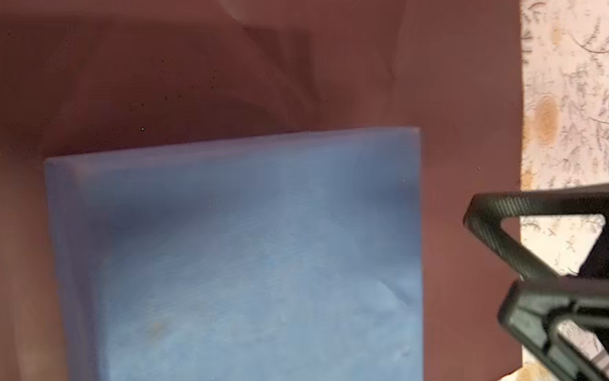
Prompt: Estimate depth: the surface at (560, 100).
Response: The camera is 41.3 centimeters from the surface at (560, 100).

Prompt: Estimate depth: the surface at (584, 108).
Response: The camera is 44.4 centimeters from the surface at (584, 108).

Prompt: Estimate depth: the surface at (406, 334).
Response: The camera is 19.5 centimeters from the surface at (406, 334).

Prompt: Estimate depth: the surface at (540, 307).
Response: The camera is 13.9 centimeters from the surface at (540, 307).

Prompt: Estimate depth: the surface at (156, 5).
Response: The camera is 19.4 centimeters from the surface at (156, 5).

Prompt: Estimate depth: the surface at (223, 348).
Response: The camera is 14.3 centimeters from the surface at (223, 348).

